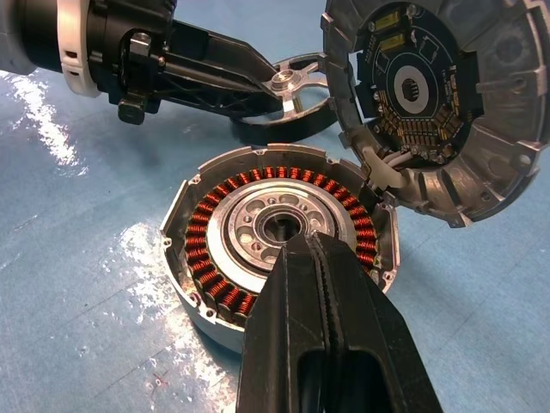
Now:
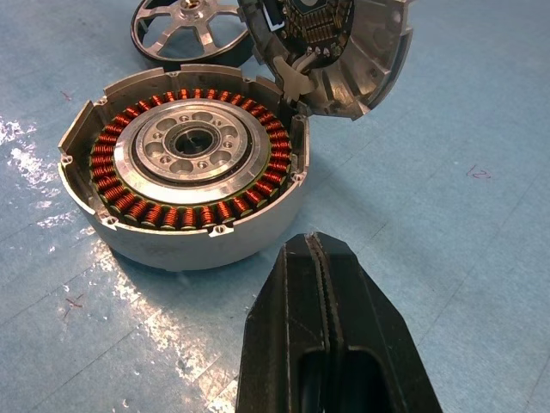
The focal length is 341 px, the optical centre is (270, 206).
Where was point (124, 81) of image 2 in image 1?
[215, 160]
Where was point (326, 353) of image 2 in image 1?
on the gripper
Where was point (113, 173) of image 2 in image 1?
[206, 256]
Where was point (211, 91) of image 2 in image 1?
[295, 170]
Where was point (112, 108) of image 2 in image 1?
[203, 186]
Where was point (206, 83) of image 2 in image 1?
[290, 160]
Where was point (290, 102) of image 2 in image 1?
[376, 189]
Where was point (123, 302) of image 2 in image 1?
[206, 383]
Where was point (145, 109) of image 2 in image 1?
[234, 188]
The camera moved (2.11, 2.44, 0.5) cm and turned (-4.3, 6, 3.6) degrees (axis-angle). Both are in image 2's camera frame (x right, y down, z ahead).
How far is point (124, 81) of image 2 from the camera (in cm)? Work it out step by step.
Same point in image 1: (215, 160)
Lens distortion: small
Without the rotation = (215, 160) rotated by (4.3, -6, -3.6) degrees = (173, 137)
Parallax in y = 137 − 81 = 56 px
Pixels from centre = 137 − 206 = -69 px
Depth = (focal length × move down − pixels from centre × move ahead) / parallax = (341 × 2.44 − (-69) × 0.5) / 56 = (832.04 − (-34.5)) / 56 = 866.54 / 56 = 15.5 cm
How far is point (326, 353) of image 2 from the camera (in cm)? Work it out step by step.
Same point in image 1: it moves with the camera, so can't triangulate
Depth by eye ≈ 6.0 cm
